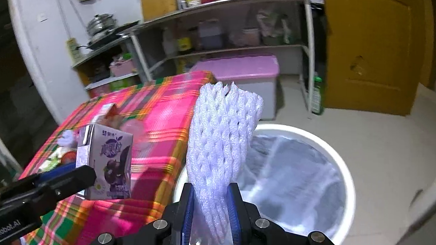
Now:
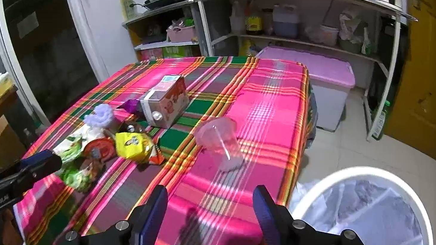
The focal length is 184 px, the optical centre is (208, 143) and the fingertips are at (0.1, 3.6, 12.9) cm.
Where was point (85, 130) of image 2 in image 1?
[58, 150]
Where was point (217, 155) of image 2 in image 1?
[136, 144]
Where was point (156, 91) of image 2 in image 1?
[98, 116]
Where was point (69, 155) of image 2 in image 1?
[51, 165]
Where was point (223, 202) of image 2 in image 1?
[138, 166]
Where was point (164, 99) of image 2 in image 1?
[103, 119]
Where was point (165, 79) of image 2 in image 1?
[104, 107]
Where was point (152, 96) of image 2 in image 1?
[97, 119]
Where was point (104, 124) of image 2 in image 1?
[70, 142]
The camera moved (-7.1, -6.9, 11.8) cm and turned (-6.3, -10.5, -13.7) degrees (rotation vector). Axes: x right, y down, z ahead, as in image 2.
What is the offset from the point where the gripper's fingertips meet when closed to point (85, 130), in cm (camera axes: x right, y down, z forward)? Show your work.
In image 1: (58, 150)
Lens distortion: too large to triangulate
Depth by eye ≈ 24.8 cm
Right of the camera ≈ -20.1 cm
Down from the camera ≈ -2.1 cm
From the fingertips = (right, down, depth) − fingertips = (-20.1, -2.1, 24.8) − (0.1, 3.6, 12.9) = (-20.2, -5.7, 11.9) cm
Would closing now pinch that exact spot? no
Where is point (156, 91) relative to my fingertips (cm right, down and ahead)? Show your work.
In image 1: (98, 116)
Lens distortion: too large to triangulate
Depth by eye ≈ 23.7 cm
Right of the camera ≈ -7.2 cm
Down from the camera ≈ -7.1 cm
From the fingertips = (right, down, depth) − fingertips = (-7.2, -7.1, 23.7) − (0.1, 3.6, 12.9) = (-7.3, -10.7, 10.8) cm
Would closing now pinch that exact spot? no
